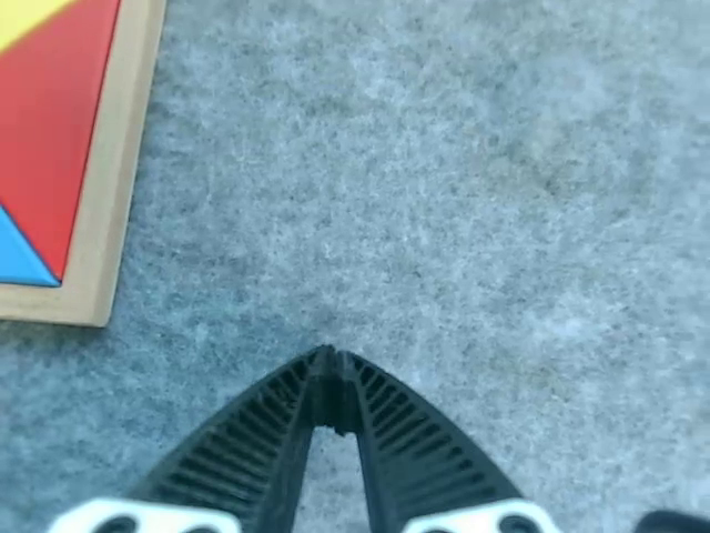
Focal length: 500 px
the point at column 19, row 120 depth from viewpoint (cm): 14.3
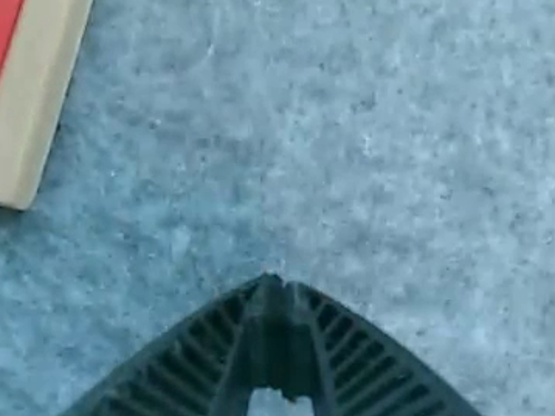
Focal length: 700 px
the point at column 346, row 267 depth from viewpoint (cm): 14.1
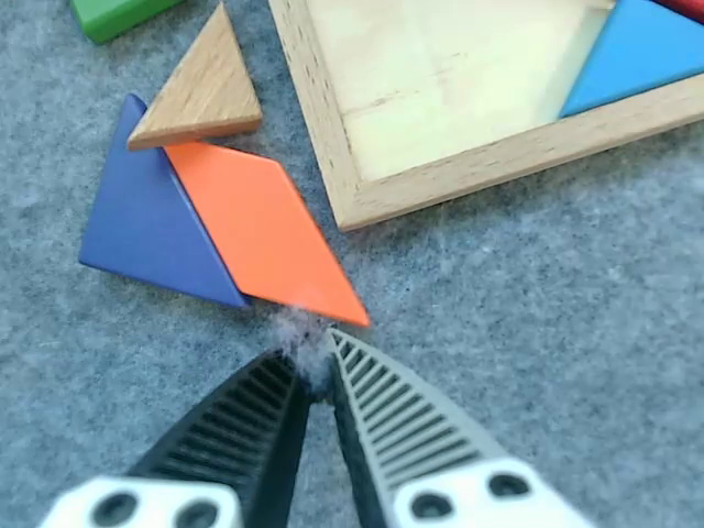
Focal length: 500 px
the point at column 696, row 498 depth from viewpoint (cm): 12.3
